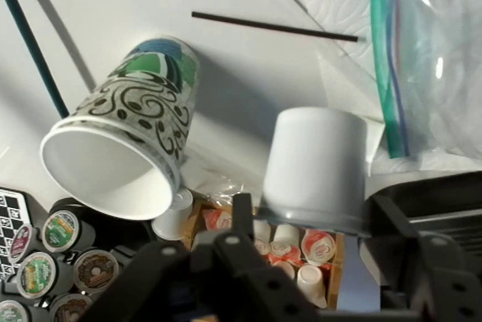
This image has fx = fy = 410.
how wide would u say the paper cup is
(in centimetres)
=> Approx. 7.9cm
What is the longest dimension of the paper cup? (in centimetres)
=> Approx. 12.0cm
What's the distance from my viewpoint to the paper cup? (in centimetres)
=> Approx. 26.0cm
